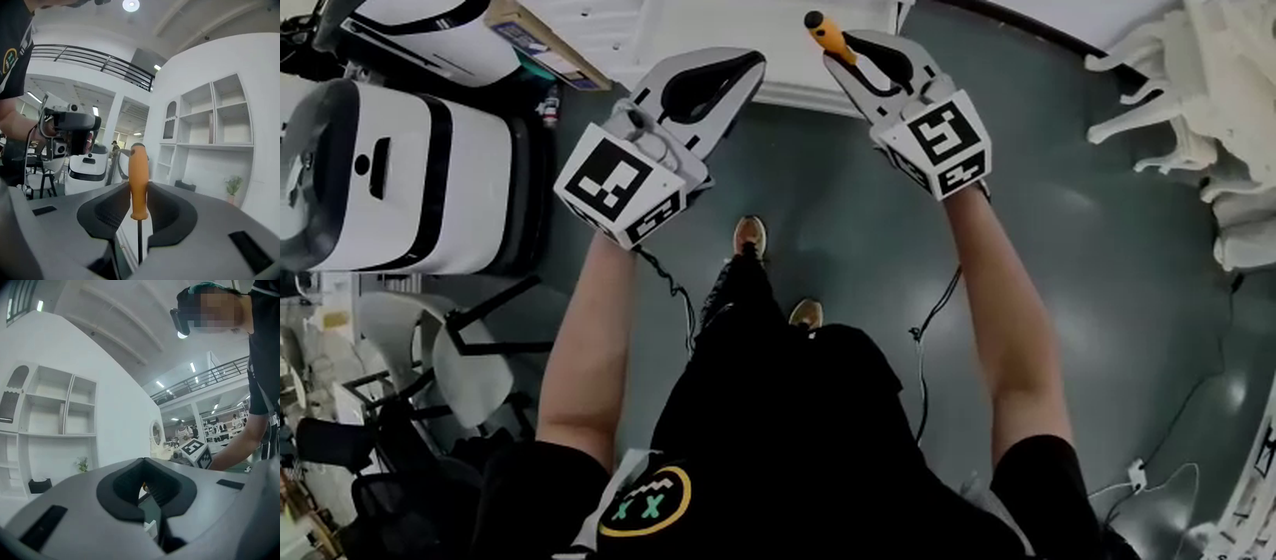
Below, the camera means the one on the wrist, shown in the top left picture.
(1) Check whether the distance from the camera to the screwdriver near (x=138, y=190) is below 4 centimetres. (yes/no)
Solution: No.
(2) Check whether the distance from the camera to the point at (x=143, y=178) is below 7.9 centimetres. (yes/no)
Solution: No.
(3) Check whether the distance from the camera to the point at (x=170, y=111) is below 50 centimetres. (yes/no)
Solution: No.
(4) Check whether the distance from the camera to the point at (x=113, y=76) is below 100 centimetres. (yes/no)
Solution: No.
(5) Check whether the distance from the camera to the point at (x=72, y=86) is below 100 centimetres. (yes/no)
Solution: No.
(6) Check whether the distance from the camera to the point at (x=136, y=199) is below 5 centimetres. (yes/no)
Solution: No.
